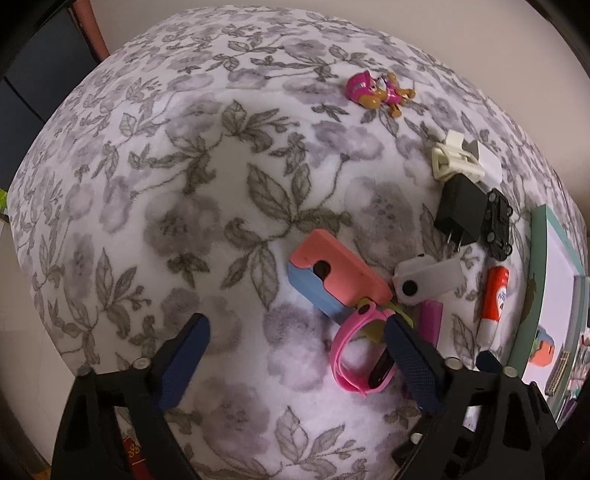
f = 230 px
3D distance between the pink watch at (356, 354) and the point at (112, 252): 21.8 centimetres
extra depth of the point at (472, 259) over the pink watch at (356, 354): 2.2 centimetres
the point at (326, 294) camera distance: 13.9 centimetres
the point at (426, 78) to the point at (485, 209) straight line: 23.1 centimetres
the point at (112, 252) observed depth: 15.6 centimetres
